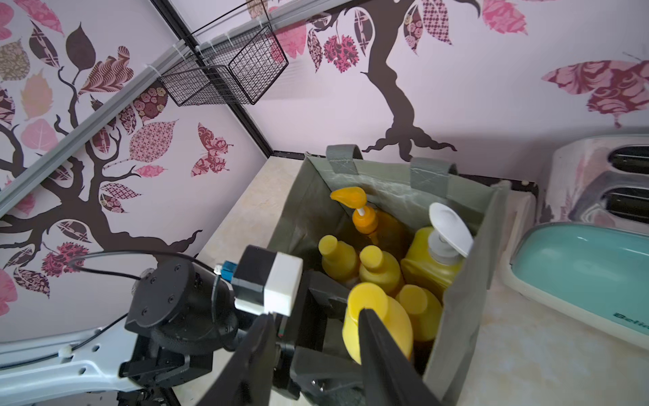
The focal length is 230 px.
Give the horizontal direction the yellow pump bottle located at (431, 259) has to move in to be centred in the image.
left

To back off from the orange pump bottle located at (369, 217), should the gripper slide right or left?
left

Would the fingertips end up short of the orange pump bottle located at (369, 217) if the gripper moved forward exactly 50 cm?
nope

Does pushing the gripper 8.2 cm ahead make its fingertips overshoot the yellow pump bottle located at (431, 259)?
nope

